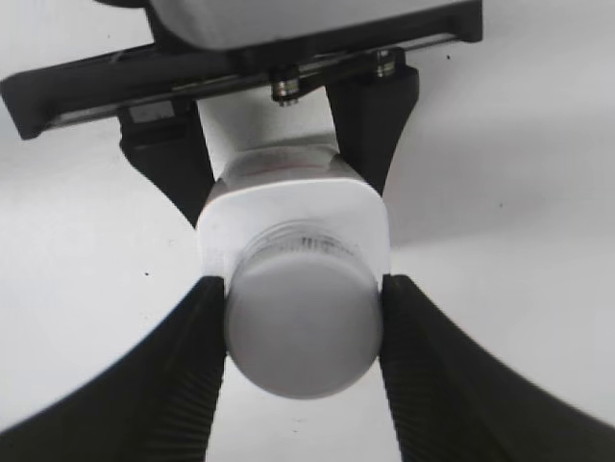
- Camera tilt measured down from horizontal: 74 degrees
